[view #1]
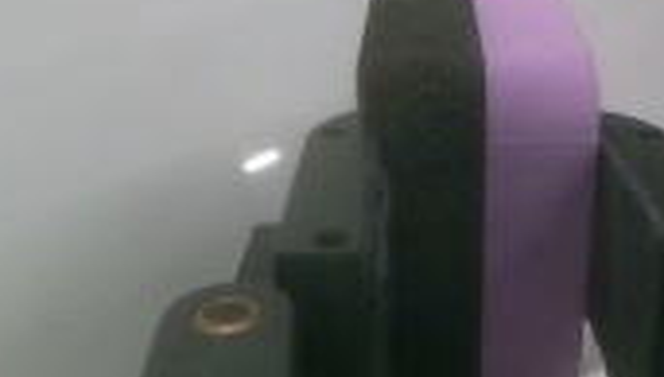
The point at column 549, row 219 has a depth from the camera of nine centimetres.
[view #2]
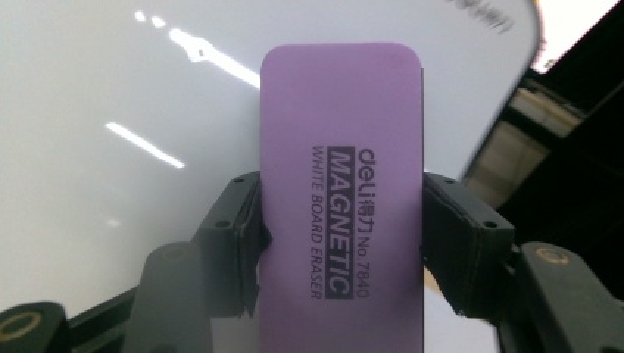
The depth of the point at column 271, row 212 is nine centimetres.
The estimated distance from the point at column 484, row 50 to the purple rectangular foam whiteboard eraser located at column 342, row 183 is nine centimetres.
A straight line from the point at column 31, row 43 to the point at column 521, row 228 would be one hundred forty-nine centimetres long.
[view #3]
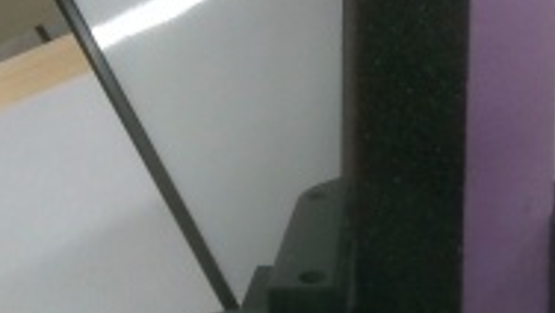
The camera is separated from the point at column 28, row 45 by one hundred twenty-nine centimetres.
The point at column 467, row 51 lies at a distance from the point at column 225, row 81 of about eight centimetres.
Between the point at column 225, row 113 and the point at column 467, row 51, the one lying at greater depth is the point at column 225, row 113.
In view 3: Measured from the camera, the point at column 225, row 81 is fifteen centimetres away.
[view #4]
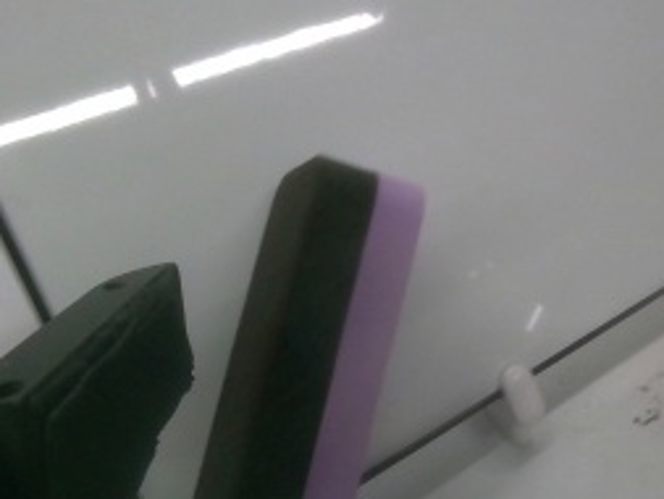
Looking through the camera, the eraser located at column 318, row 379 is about twelve centimetres away.
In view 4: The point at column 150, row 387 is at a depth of eight centimetres.
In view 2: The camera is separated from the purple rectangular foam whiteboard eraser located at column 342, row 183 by nine centimetres.
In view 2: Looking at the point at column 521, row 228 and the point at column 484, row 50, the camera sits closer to the point at column 484, row 50.
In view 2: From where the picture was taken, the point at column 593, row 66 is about one hundred sixty-six centimetres away.
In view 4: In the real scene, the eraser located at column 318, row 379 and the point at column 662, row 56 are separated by twenty centimetres, point to point.
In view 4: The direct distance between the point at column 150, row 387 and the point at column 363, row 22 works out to fourteen centimetres.
